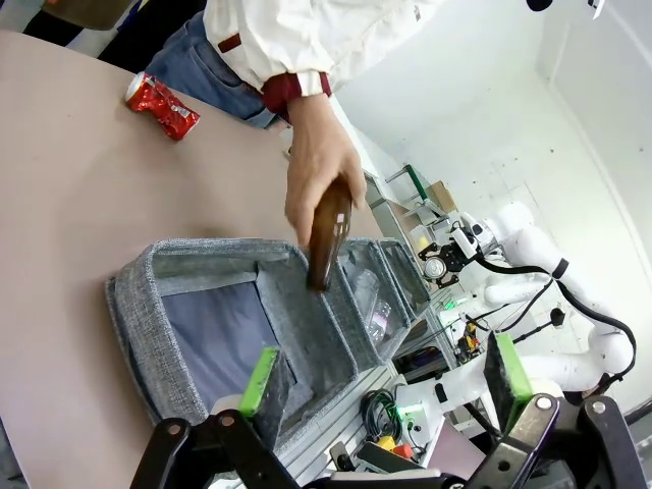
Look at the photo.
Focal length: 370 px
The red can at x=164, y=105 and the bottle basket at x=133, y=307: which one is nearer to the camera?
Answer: The bottle basket
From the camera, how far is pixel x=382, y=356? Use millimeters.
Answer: 608 mm
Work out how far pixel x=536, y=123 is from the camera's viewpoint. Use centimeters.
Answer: 310.6 cm
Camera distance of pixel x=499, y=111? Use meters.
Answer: 3.317 m
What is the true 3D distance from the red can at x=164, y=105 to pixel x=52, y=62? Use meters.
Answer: 0.192 m
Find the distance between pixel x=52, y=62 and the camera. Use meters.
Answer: 0.357 m
